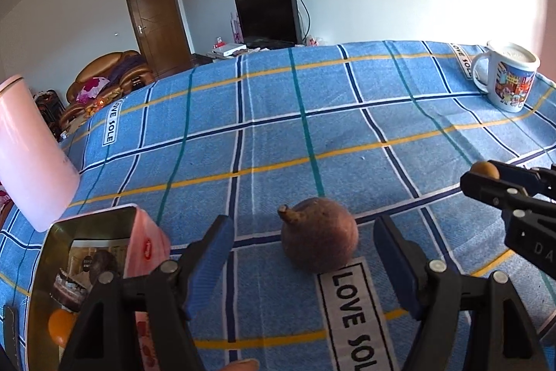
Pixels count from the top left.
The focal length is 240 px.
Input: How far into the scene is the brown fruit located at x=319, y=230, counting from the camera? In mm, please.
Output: 127 mm
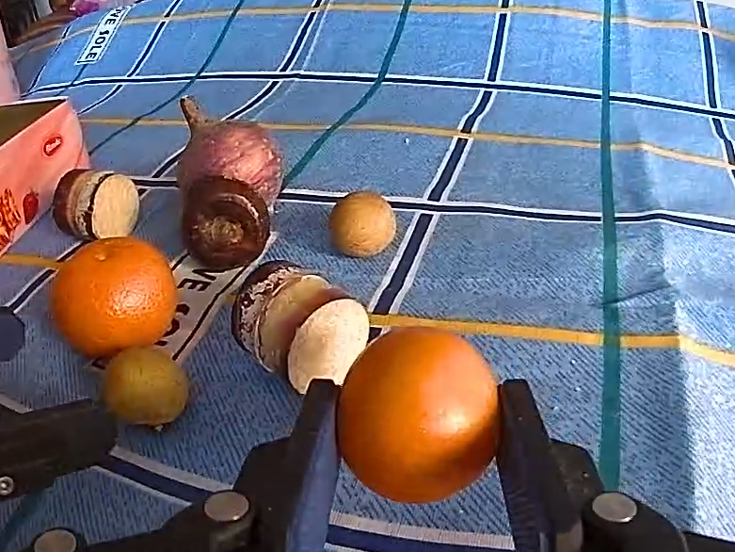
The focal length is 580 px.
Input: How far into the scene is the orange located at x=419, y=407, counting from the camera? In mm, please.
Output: 103 mm
